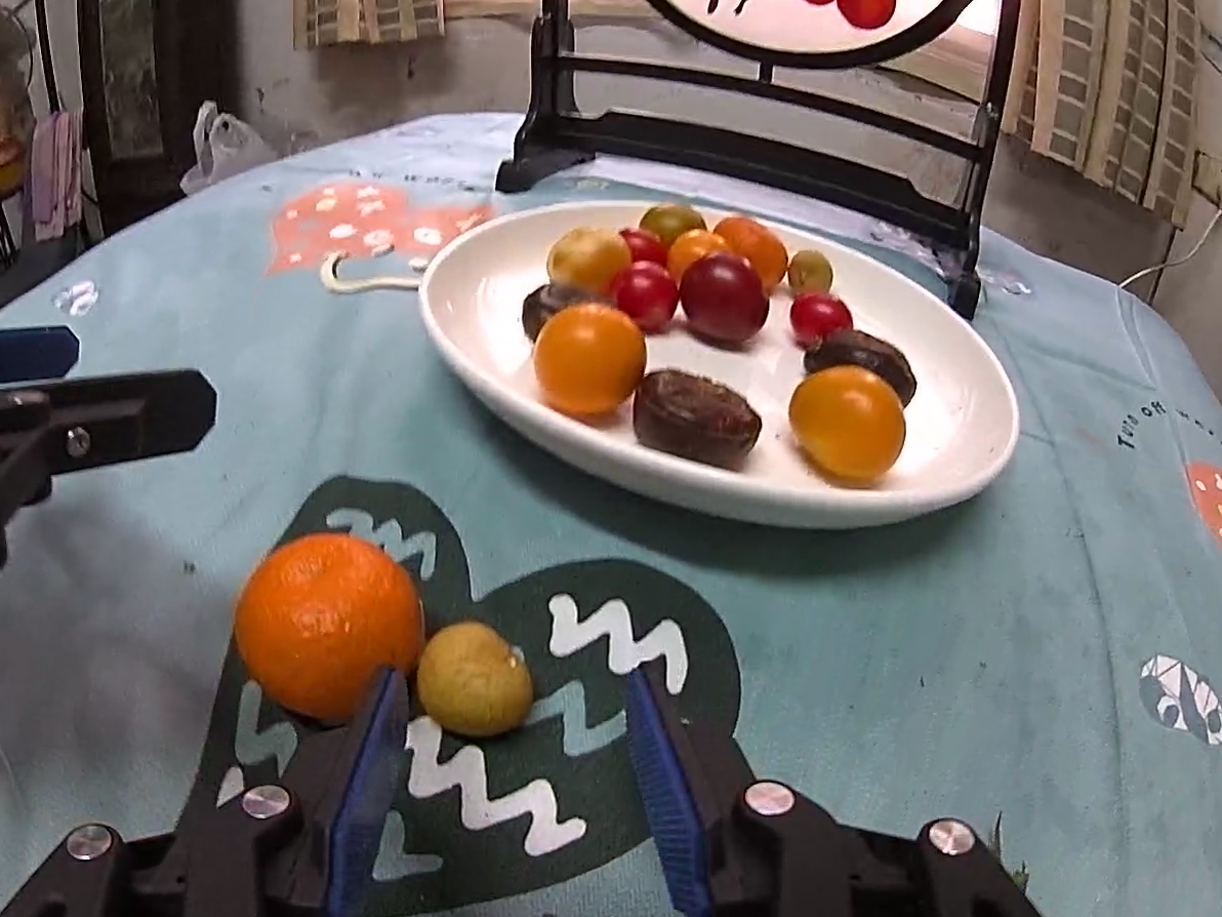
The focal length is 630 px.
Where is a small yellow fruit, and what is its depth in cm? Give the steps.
Pixel: (474, 678)
Opposite edges: (427, 642), (520, 725)
Size in the image = √((520 − 427)² + (725 − 642)²) = 125 px
Physical size ≈ 2.9 cm
Depth = focal length × physical size / size in the image = 630 × 2.9 / 125 = 14.6 cm
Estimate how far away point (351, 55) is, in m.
1.079
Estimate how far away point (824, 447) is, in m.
0.188
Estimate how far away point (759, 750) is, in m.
0.140
